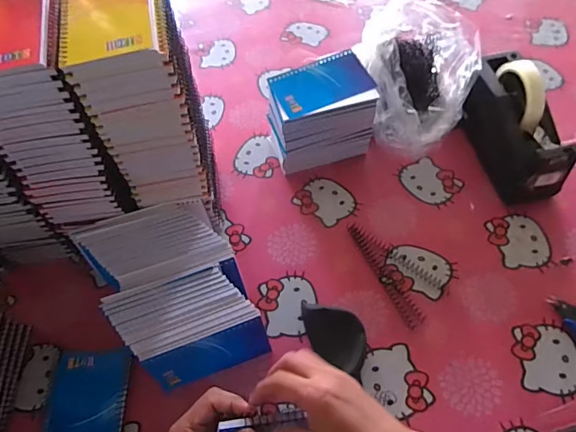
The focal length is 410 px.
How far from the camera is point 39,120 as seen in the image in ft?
1.276

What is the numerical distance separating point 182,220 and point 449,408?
1.232ft

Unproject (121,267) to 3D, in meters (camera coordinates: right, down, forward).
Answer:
(-0.192, 0.060, 0.473)

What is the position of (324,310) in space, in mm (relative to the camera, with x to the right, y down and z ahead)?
(44, 113, 484)

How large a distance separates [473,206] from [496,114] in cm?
13.0

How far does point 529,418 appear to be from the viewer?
17.27 inches

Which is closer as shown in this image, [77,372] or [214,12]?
[77,372]

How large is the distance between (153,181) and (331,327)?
0.271m

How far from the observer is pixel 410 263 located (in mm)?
539

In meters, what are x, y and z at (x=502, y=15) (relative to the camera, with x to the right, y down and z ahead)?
(0.405, -0.379, 0.799)

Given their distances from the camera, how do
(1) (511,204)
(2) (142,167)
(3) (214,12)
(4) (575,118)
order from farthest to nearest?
(3) (214,12) → (4) (575,118) → (1) (511,204) → (2) (142,167)

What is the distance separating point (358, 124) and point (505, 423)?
0.402 metres

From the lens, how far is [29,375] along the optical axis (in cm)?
48.3

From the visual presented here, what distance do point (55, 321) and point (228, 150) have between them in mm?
342

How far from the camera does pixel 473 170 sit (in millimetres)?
612

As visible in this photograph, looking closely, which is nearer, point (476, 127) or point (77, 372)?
point (77, 372)

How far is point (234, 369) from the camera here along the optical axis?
48.3 centimetres

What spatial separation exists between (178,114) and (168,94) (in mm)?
25

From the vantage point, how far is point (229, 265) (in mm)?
481

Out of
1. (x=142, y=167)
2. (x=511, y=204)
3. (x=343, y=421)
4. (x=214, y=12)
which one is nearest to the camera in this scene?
(x=343, y=421)

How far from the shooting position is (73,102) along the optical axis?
0.381m

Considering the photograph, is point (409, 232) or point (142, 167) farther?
point (409, 232)

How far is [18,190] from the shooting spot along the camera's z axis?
0.456 m
